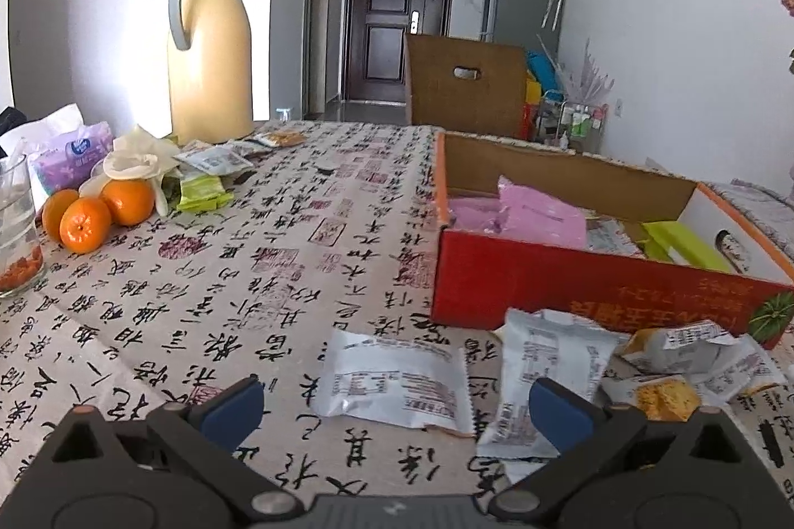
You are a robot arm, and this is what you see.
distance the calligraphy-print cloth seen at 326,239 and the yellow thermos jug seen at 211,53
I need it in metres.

0.391 m

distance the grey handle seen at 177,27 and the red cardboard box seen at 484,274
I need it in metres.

0.533 m

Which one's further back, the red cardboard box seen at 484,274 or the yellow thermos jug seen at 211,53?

The yellow thermos jug

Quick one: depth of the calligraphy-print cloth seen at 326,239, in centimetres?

35.1 cm

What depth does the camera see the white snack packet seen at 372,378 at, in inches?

8.2 in

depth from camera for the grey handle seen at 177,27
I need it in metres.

0.439 m

